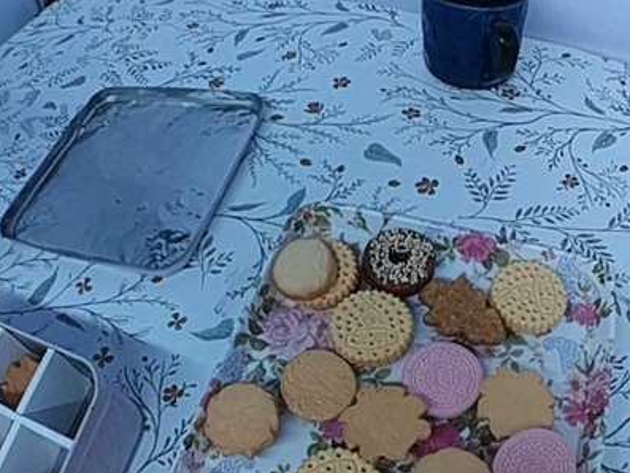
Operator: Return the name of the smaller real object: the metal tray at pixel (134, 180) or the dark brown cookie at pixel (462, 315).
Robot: the dark brown cookie
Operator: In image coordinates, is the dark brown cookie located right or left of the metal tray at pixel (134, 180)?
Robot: right
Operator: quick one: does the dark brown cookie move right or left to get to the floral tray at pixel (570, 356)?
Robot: right
